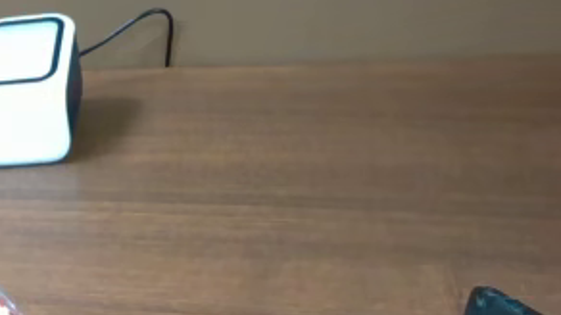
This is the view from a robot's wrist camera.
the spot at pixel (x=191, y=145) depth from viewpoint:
49.9 centimeters
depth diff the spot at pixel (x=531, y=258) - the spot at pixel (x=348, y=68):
-22.4 centimeters
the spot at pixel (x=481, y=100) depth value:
54.9 centimeters
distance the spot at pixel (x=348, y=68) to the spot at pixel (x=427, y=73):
7.0 centimeters
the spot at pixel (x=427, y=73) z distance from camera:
59.5 centimeters
